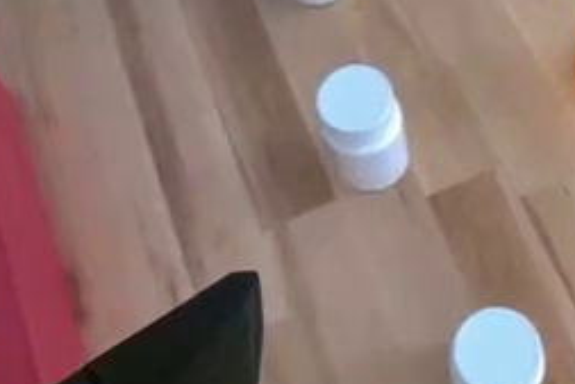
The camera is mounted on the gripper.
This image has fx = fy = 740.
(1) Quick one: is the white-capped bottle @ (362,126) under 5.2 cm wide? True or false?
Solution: True.
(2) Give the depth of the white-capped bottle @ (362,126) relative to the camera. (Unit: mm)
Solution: 336
